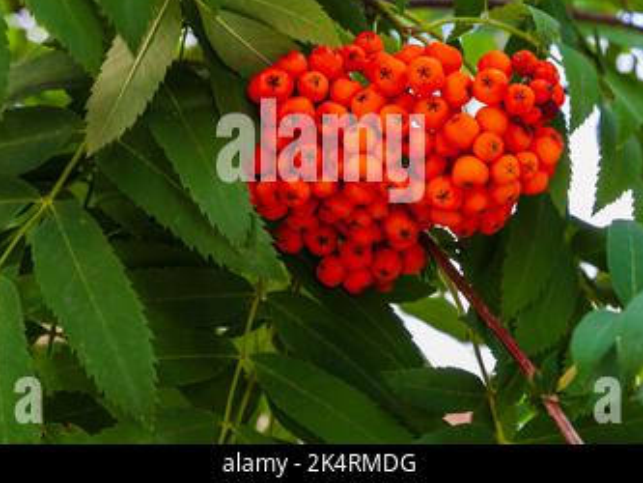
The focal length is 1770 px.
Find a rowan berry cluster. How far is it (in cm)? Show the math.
Location: (456, 149)
Edge pixels: (255, 203), (564, 95)
Apparent span = √((564 − 255)² + (203 − 95)²) = 327 px
Physical span ≈ 8.7 cm
Depth = focal length × physical span ÷ apparent span = 1770 × 8.7 ÷ 327 = 47.1 cm
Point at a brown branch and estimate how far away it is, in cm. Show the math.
Location: (503, 337)
Edge pixels: (425, 234), (582, 443)
Apparent span = √((582 − 425)² + (443 − 234)²) = 261 px
Physical span ≈ 6.8 cm
Depth = focal length × physical span ÷ apparent span = 1770 × 6.8 ÷ 261 = 46.1 cm
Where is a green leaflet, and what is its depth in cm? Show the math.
Location: (95, 308)
Edge pixels: (53, 205), (147, 420)
Apparent span = √((147 − 53)² + (420 − 205)²) = 235 px
Physical span ≈ 5.9 cm
Depth = focal length × physical span ÷ apparent span = 1770 × 5.9 ÷ 235 = 44.4 cm
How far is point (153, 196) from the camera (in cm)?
46.9
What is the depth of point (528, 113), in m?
0.47
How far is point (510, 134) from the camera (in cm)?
47.1
